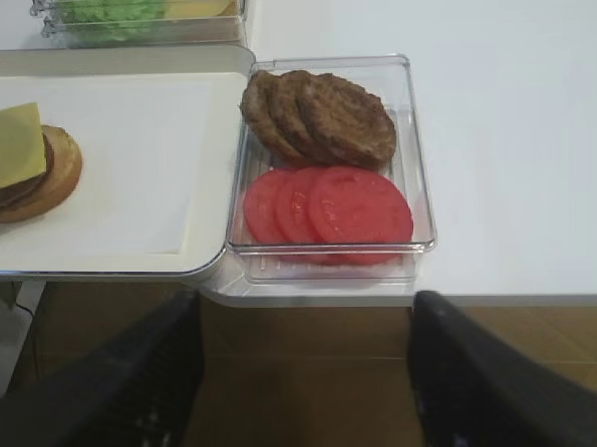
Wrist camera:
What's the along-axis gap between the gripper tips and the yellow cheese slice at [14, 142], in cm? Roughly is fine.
Roughly 27 centimeters.
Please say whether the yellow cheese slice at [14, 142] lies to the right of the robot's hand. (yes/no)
No.
